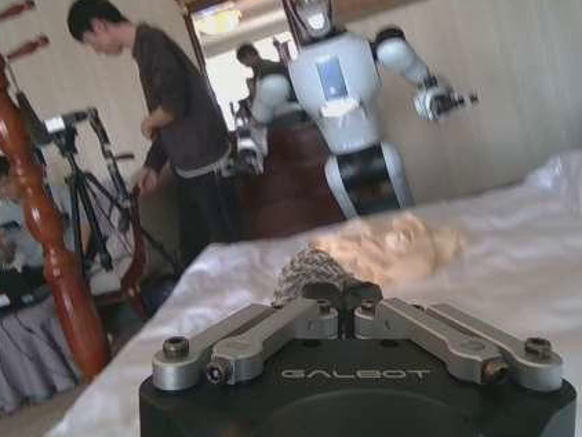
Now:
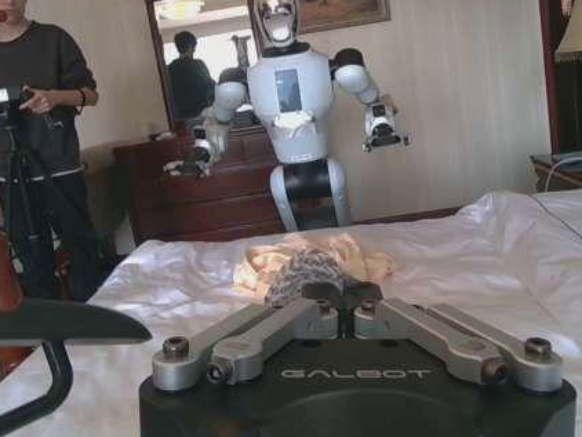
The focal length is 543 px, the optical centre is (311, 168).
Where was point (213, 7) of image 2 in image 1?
[250, 15]
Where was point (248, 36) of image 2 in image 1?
[289, 38]
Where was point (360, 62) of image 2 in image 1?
[402, 39]
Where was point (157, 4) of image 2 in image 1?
[195, 19]
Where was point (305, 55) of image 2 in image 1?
[344, 40]
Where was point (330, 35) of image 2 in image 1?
[368, 20]
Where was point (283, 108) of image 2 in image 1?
[328, 96]
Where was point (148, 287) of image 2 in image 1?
[215, 291]
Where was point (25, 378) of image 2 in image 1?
[106, 389]
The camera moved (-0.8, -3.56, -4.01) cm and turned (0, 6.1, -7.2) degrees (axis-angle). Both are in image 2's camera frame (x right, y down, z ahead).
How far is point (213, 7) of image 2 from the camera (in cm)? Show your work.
Same point in image 1: (250, 15)
Lens distortion: small
Without the rotation = (250, 15) rotated by (0, -6.1, 7.2) degrees = (211, 2)
Shift in y = 2 - 7 = -5 px, too small to triangulate
Estimated depth ~ 348.3 cm
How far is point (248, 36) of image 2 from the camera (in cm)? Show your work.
Same point in image 1: (289, 38)
Lens distortion: small
Without the rotation = (289, 38) rotated by (0, -6.1, 7.2) degrees = (247, 32)
Shift in y = 32 - 36 = -4 px, too small to triangulate
Estimated depth ~ 352.1 cm
